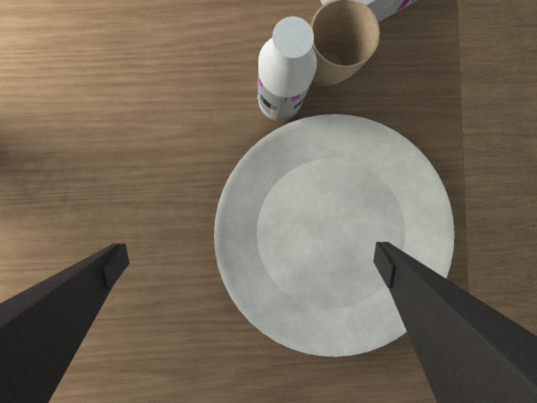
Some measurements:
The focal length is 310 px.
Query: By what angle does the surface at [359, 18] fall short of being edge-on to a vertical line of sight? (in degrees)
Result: 4
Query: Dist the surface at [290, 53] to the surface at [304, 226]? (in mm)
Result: 189
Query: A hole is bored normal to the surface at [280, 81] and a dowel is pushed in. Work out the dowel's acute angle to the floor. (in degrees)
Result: 24
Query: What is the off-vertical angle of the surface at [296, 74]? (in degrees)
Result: 24
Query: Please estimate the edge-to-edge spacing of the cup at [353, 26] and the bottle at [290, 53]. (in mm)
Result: 7
